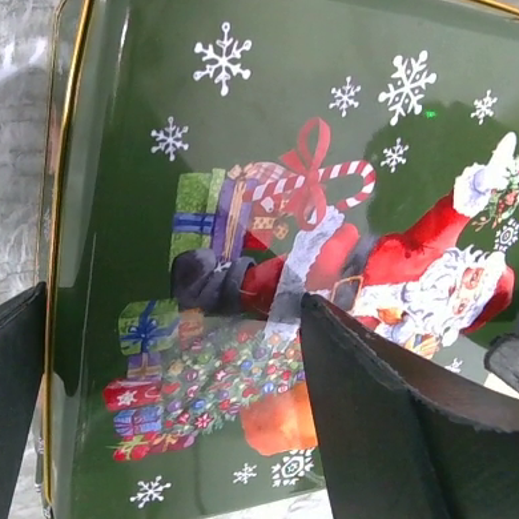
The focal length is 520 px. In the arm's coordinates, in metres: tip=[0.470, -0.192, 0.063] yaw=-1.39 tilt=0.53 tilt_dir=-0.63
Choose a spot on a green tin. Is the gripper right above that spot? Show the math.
Green tin: at (285, 127)
Going straight down, the gripper lands at: (175, 302)
Offset right in the picture ~ 0.024 m
Offset up in the picture ~ 0.053 m
Picture right, in the arm's axes = (cos(yaw), sin(yaw)) = (cos(-1.39), sin(-1.39)) = (0.180, -0.984)
Picture up, in the arm's axes = (-sin(yaw), cos(yaw)) = (0.984, 0.180)
Move = offset right * picture right + offset up * picture up = 0.024 * (0.180, -0.984) + 0.053 * (0.984, 0.180) = (0.056, -0.014) m
New position = tip + move = (0.470, -0.192) + (0.056, -0.014) = (0.526, -0.206) m
Distance to move = sqrt(0.056**2 + (-0.014)**2) = 0.058 m
Lined up (within 0.02 m)? 0.058 >= 0.02, so no
